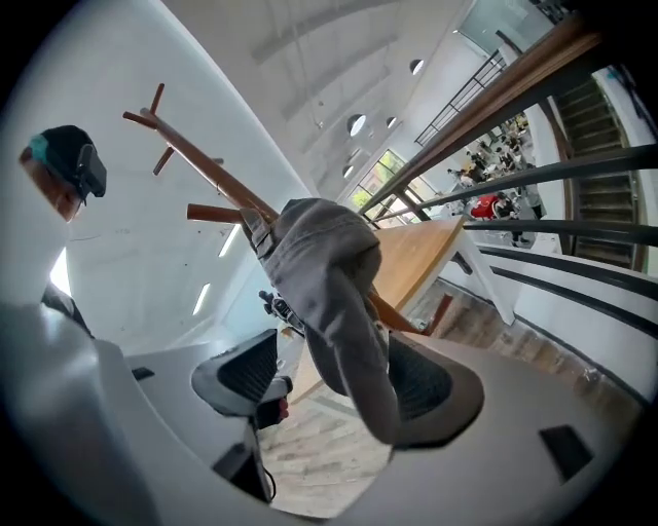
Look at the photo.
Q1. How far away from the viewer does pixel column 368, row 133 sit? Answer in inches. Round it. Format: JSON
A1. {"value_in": 152}

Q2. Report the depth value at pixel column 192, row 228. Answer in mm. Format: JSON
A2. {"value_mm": 2200}

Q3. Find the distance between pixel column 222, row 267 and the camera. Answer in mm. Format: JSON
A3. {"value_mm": 3343}

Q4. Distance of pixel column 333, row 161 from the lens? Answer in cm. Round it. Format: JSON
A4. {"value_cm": 402}

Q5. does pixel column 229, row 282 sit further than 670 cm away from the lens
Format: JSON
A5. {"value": false}

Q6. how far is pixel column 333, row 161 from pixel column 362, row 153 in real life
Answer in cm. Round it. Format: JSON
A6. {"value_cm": 113}

